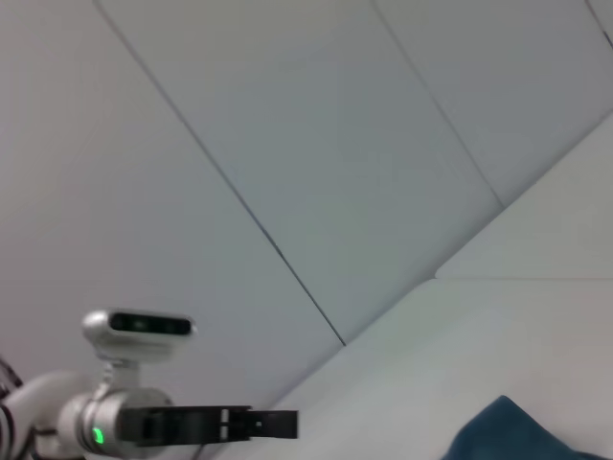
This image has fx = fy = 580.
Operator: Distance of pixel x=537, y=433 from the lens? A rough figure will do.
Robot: Maybe 47 centimetres.
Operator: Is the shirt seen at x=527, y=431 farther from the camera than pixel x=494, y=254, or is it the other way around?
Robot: It would be pixel x=494, y=254.
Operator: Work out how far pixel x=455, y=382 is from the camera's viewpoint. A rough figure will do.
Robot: About 64 centimetres from the camera.
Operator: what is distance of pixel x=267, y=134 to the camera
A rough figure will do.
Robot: I'd say 94 centimetres.
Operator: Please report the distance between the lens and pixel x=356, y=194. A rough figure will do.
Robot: It's about 98 centimetres away.
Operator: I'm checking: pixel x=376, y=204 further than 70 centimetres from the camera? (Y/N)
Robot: Y
